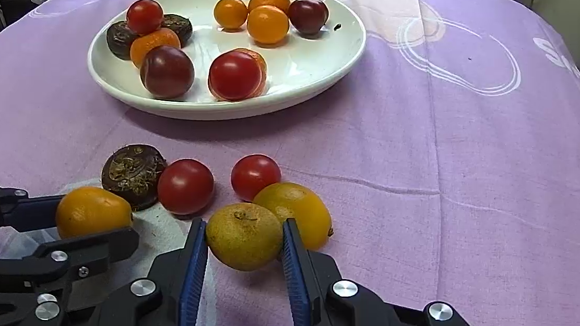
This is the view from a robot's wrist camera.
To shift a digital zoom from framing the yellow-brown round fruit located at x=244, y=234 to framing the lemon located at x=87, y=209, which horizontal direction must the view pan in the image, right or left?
Left.
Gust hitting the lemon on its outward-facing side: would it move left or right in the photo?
Right.
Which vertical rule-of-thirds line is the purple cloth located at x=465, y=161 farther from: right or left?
Left.
